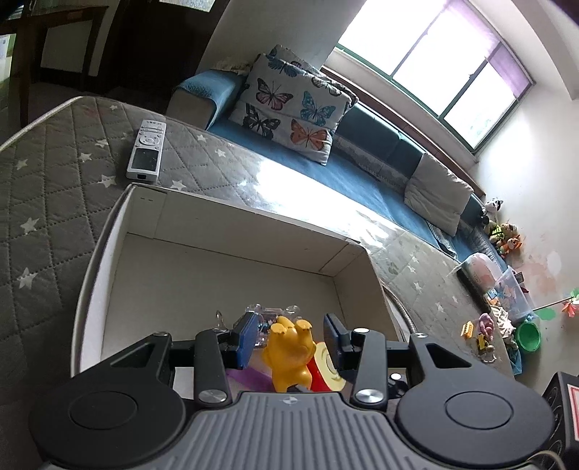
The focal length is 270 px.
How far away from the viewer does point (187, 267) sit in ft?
0.850

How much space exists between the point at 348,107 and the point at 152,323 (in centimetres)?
159.9

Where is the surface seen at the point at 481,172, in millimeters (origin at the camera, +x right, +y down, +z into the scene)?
(2100, -903, 2335)

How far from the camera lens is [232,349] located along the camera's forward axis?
0.100 metres

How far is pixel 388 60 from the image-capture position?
192.3 centimetres

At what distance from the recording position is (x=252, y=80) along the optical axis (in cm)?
125.5

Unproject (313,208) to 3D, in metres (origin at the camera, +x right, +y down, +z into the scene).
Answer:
(0.038, -0.081, 0.465)

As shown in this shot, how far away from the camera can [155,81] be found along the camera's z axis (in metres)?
1.526

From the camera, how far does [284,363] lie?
201 mm

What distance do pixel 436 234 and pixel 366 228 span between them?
1.557 metres

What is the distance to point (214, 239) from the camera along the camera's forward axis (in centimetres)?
27.3

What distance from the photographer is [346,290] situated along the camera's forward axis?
1.115 feet

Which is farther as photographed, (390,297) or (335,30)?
(335,30)

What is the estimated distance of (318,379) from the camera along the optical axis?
0.216m

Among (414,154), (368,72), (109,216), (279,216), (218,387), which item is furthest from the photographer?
(368,72)

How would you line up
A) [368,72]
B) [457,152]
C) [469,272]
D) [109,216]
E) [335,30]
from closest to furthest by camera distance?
[109,216]
[469,272]
[335,30]
[368,72]
[457,152]

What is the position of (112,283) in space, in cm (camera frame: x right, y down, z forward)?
(-15.8, 2.6, 19.9)

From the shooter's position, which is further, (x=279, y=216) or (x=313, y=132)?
(x=313, y=132)

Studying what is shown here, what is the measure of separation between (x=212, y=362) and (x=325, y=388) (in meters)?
0.169

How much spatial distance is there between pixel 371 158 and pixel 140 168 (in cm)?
174.3

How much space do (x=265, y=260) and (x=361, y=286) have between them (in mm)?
120

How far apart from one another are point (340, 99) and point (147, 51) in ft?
4.968

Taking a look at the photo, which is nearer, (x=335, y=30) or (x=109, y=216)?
(x=109, y=216)
